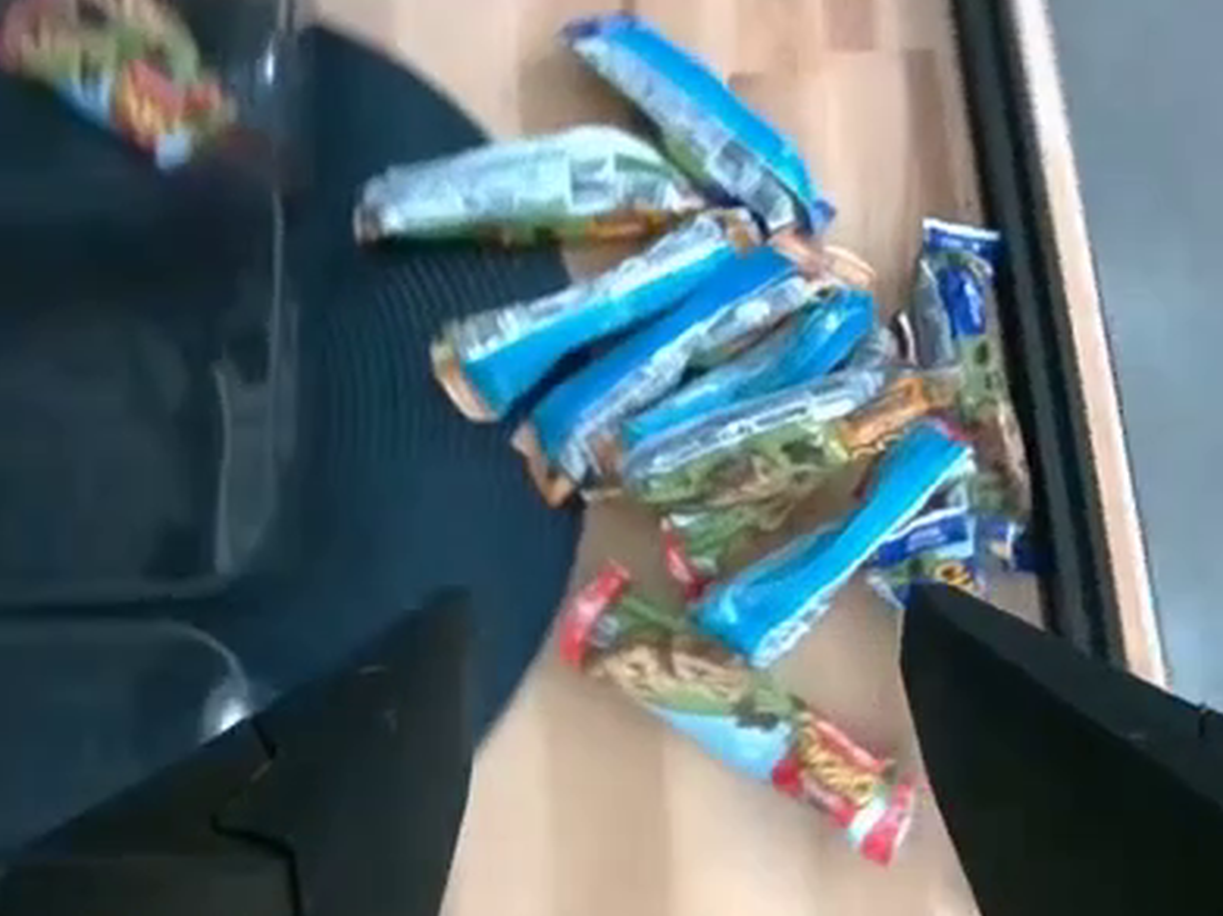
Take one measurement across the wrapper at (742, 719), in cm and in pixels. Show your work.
Actual size ≈ 13.4 cm
Edge pixels: (574, 600), (903, 834)
Size in the image = √((903 - 574)² + (834 - 600)²) = 404 px
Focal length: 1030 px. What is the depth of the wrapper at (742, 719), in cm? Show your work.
Depth = focal length × actual size / size in the image = 1030 × 13.4 / 404 = 34.2 cm
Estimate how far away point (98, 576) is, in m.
0.360
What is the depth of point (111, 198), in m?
0.345
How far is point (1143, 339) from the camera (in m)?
1.295
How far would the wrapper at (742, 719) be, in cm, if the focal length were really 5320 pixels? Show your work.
Depth = focal length × actual size / size in the image = 5320 × 13.4 / 404 = 176.5 cm
